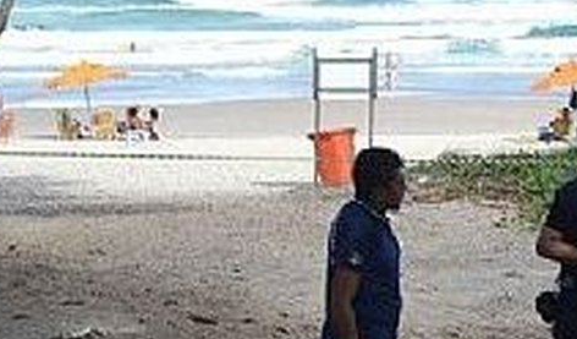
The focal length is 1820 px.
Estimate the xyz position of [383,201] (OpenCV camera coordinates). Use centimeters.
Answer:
(34, 11, 655)

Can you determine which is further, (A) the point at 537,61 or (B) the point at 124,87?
(A) the point at 537,61

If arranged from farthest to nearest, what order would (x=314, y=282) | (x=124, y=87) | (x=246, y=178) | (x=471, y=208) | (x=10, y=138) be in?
(x=124, y=87), (x=10, y=138), (x=246, y=178), (x=471, y=208), (x=314, y=282)

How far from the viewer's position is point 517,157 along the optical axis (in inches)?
828

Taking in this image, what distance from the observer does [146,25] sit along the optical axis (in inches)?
2082

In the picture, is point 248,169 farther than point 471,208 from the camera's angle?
Yes

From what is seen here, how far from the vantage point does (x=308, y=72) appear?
40575 millimetres

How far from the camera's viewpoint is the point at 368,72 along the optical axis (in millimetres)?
22807

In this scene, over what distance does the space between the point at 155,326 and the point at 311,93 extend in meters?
24.0

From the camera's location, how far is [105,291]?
41.7 feet

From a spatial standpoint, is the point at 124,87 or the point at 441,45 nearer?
the point at 124,87

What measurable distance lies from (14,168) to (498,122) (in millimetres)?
10446

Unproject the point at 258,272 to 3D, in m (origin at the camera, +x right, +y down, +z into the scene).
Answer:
(-0.23, 0.77, 13.75)

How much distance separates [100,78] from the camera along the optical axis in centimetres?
3052

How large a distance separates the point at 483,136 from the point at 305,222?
36.3 ft

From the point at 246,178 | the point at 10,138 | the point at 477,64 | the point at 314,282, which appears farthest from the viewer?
the point at 477,64

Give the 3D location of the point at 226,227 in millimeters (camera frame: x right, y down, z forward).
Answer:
(-550, 512, 16258)

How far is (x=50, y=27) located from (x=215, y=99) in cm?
1743

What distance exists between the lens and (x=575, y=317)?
706cm

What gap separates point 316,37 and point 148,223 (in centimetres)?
3369

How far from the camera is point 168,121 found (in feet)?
99.8

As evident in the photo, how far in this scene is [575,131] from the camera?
1034 inches

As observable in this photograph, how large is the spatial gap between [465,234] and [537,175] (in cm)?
341
